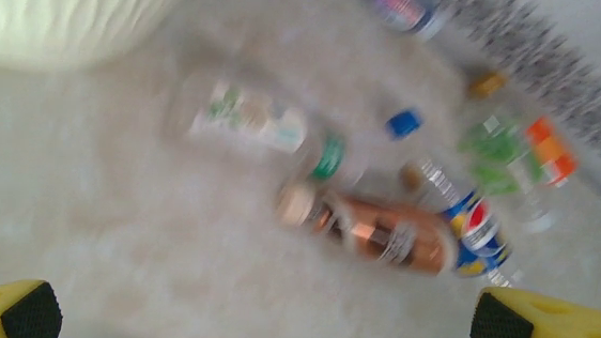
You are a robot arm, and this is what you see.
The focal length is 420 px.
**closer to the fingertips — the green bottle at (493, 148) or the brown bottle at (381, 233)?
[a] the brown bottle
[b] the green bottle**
[a]

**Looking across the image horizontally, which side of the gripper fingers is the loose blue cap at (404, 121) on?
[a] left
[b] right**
[b]

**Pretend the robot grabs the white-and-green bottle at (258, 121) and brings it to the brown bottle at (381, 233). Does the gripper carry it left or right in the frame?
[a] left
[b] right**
[b]

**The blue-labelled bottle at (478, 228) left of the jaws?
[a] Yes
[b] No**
[b]

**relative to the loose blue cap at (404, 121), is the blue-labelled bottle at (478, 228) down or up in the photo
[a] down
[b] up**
[a]

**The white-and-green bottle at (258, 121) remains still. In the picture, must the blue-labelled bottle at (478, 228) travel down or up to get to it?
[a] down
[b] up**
[b]

